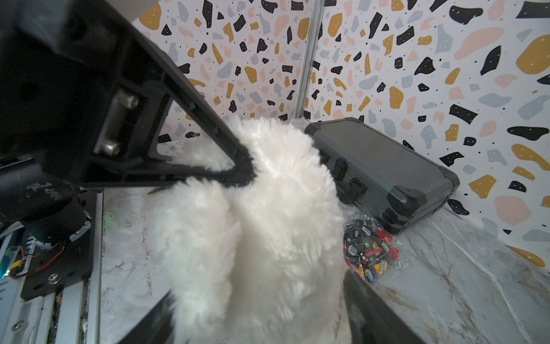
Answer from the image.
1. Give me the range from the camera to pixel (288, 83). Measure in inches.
31.9 inches
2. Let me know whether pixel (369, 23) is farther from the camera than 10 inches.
yes
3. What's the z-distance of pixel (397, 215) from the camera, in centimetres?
36.8 centimetres
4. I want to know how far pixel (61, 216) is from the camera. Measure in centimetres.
29.7 centimetres
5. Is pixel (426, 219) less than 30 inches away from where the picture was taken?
yes
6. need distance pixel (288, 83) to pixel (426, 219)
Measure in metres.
0.641 metres
